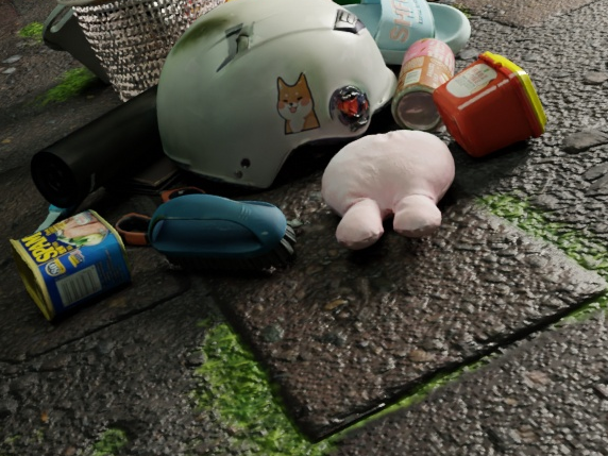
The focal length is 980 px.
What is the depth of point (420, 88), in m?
1.020
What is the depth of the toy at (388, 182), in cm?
85.2
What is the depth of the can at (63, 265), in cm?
89.7
